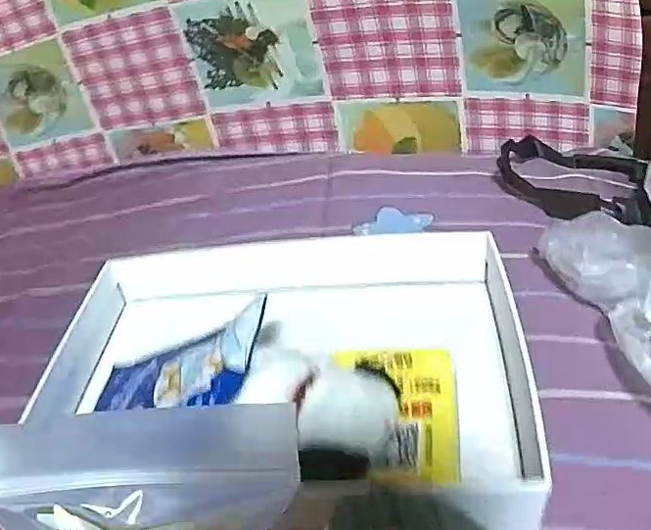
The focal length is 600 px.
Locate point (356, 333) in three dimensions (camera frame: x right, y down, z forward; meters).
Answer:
(0.019, 0.041, 0.370)

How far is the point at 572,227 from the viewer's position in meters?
0.37

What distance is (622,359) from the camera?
33.0 cm

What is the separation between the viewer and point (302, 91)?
568 mm

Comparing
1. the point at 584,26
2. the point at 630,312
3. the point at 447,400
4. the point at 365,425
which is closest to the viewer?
the point at 365,425

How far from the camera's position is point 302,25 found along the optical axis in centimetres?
52.1

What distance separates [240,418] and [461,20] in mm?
470

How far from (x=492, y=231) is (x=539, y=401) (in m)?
0.17

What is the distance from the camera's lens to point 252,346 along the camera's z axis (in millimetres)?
294

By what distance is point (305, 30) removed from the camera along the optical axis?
0.52 metres

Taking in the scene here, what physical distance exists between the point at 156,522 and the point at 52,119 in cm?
60.6

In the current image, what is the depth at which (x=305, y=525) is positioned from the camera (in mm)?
247

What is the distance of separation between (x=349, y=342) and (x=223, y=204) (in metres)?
0.23

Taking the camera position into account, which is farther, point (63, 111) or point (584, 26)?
point (63, 111)

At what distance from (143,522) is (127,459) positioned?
0.045 feet

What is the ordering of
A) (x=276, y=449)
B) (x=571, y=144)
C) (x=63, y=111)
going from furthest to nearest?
(x=63, y=111) → (x=571, y=144) → (x=276, y=449)

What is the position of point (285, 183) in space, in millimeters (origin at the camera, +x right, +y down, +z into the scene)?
(-34, -75, 554)

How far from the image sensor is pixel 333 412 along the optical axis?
25.0 cm

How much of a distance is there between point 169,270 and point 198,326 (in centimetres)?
4.8

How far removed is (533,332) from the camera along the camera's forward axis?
0.36m

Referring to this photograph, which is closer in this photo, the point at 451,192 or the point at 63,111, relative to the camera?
the point at 451,192

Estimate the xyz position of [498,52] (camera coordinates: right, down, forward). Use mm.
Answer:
(165, -195, 509)
